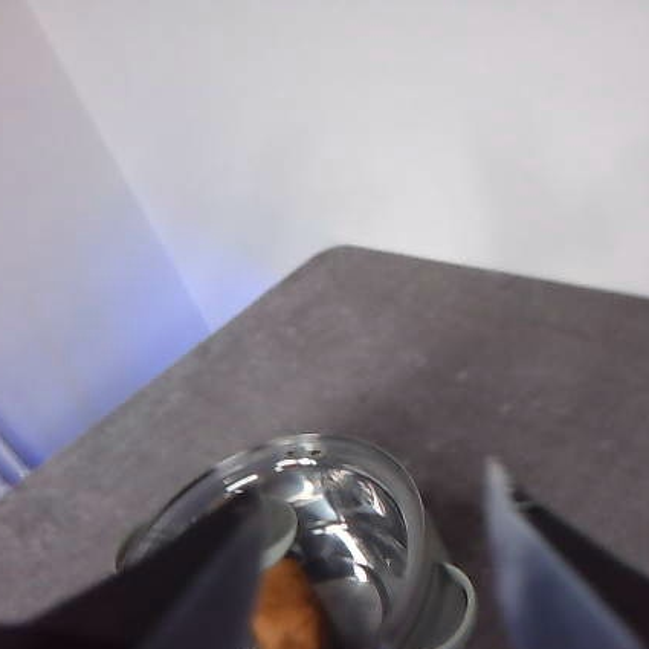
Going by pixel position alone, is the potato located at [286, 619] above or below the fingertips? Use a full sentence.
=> The potato located at [286, 619] appears below the fingertips in the image.
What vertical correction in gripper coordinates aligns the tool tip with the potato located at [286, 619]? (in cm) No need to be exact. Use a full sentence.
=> For the arm to point straight at the potato located at [286, 619], its up/down shift in gripper coordinates is 27 cm down.
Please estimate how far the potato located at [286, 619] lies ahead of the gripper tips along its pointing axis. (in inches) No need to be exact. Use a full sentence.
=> The potato located at [286, 619] lies ahead of the gripper tips, along the gripper axis, by 11 in.
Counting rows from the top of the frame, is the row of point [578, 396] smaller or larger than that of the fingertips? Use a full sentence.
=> The row number is smaller for point [578, 396].
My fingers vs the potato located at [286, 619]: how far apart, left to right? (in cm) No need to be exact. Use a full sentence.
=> The off-center distance of the potato located at [286, 619] from the gripper centerline is 7 cm left.
